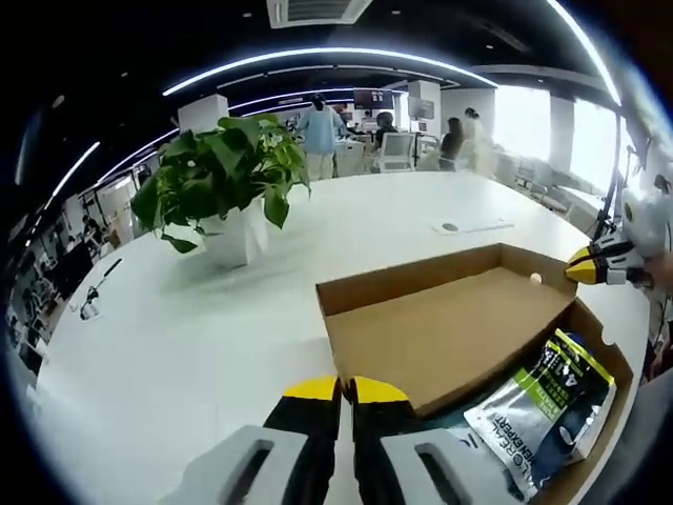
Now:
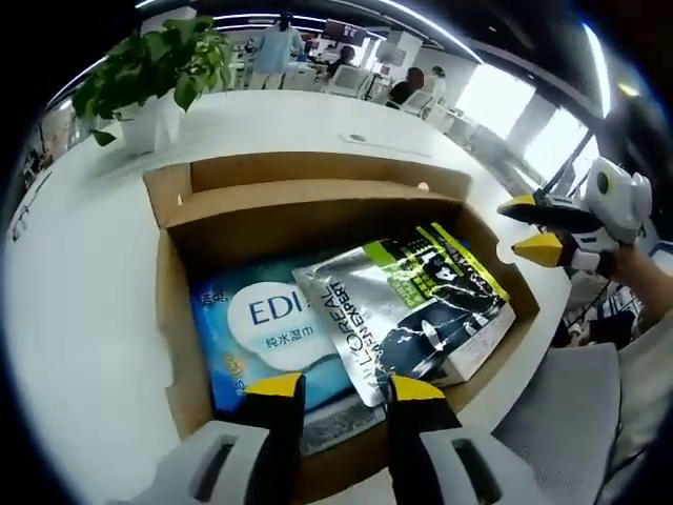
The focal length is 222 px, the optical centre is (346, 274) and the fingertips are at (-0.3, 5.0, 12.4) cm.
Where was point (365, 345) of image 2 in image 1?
[524, 459]
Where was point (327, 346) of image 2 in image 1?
[498, 467]
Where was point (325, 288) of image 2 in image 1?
[492, 424]
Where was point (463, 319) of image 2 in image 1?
[587, 416]
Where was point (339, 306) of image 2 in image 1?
[504, 435]
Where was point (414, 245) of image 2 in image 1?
[547, 361]
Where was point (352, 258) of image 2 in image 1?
[509, 391]
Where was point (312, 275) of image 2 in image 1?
[481, 415]
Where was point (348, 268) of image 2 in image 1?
[506, 401]
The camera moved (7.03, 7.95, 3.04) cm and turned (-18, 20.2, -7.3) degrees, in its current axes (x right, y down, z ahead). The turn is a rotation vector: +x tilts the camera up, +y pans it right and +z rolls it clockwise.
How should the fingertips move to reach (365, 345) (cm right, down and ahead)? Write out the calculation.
Match in image 1: (524, 459)
Lens distortion: too large to triangulate
Depth ≈ 13.8 cm
Right of the camera ≈ 1.2 cm
Down from the camera ≈ 4.6 cm
From the fingertips = (right, down, depth) - fingertips = (1.2, 4.6, 13.8) - (-0.3, 5.0, 12.4) = (1.5, -0.4, 1.4) cm
Between the fingers? maybe
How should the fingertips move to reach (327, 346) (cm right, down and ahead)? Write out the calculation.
Match in image 1: (498, 467)
Lens distortion: too large to triangulate
Depth ≈ 14.1 cm
Right of the camera ≈ -1.3 cm
Down from the camera ≈ 4.8 cm
From the fingertips = (right, down, depth) - fingertips = (-1.3, 4.8, 14.1) - (-0.3, 5.0, 12.4) = (-1.0, -0.2, 1.7) cm
Between the fingers? no
